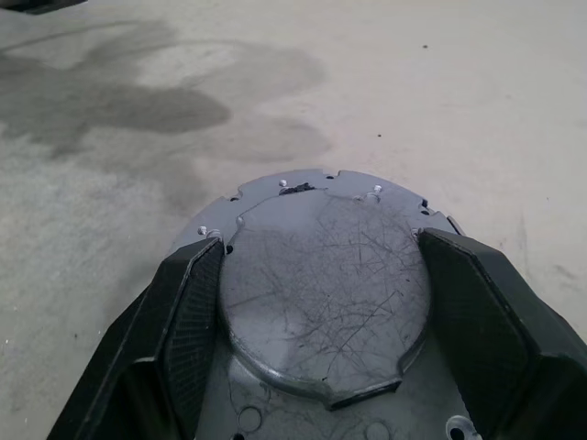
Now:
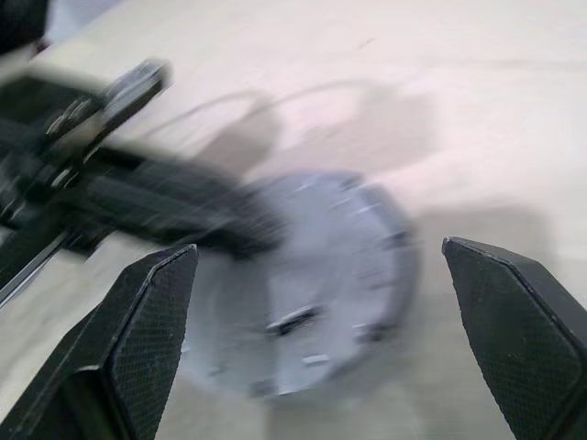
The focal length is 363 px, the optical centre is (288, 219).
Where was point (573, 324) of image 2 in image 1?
on the gripper
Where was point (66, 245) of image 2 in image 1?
moved
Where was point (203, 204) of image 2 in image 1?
moved
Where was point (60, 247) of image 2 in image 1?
moved
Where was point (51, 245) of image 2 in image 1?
moved
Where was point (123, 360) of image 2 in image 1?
on the gripper
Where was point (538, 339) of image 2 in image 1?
on the gripper
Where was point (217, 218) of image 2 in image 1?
moved
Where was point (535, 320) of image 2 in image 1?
on the gripper
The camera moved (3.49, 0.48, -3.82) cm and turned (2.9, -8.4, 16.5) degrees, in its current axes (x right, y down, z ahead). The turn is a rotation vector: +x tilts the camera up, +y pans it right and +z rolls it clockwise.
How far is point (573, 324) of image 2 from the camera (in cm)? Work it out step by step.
In image 1: it moves with the camera, so can't triangulate
Depth by eye ~ 6.0 cm
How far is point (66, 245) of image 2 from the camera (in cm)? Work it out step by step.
In image 1: it moved, so can't triangulate
Depth by eye ~ 12.5 cm
